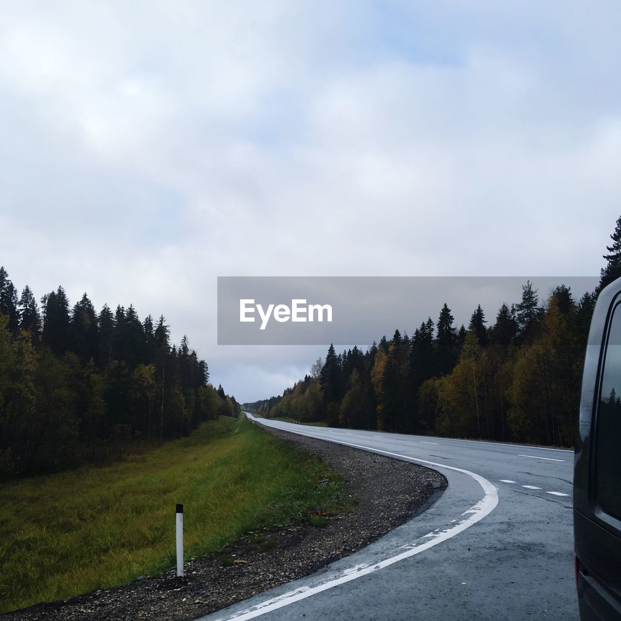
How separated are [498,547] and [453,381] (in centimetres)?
4605

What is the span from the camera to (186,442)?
213 feet

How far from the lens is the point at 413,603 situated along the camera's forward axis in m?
4.20

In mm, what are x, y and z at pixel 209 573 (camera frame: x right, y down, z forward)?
(-1230, 3210, 6055)

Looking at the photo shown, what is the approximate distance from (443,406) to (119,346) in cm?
4221

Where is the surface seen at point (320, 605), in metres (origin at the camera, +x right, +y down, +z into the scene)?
(0.09, 2.54, 4.28)

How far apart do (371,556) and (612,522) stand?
3860mm

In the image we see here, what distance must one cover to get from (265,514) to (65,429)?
111ft

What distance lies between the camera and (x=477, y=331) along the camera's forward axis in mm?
62844

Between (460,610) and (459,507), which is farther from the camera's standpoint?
(459,507)

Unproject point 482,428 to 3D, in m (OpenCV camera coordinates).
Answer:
(17.57, 12.02, 50.62)

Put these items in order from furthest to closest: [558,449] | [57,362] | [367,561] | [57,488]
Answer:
[57,362] > [57,488] > [558,449] > [367,561]

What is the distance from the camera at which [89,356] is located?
62.9 m

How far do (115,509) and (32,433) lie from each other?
63.7ft

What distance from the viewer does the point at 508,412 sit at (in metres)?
41.6

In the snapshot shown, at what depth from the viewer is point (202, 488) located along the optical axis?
70.6 feet

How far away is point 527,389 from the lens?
39250mm

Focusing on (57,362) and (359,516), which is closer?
(359,516)

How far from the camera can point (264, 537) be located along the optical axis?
782 cm

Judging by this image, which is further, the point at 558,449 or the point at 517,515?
the point at 558,449

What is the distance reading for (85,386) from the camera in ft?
168

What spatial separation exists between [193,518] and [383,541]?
34.5 feet

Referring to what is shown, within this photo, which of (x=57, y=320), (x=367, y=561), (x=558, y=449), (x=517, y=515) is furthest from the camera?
(x=57, y=320)
